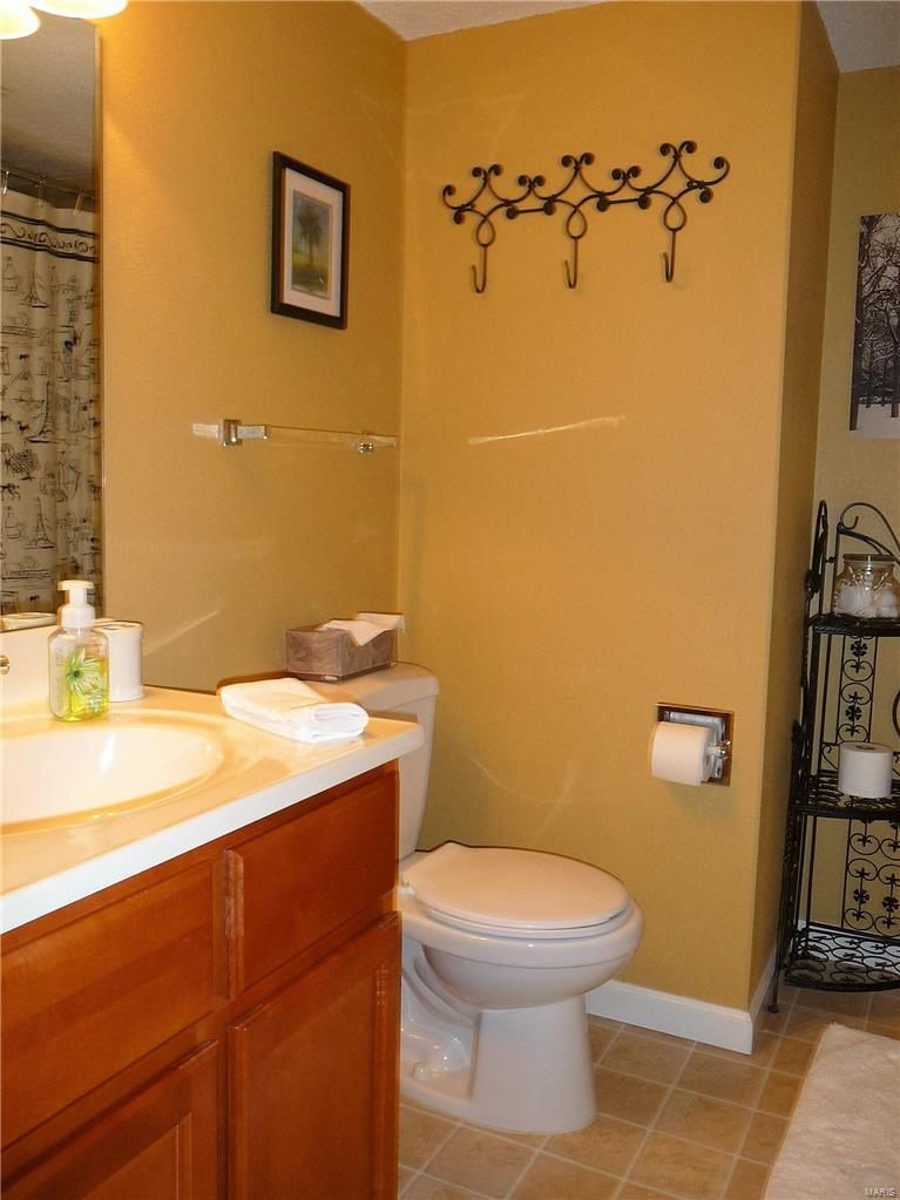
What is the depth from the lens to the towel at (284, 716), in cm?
132.9
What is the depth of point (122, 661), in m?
1.42
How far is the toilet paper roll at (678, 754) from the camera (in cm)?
195.6
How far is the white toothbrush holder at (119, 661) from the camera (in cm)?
145.1
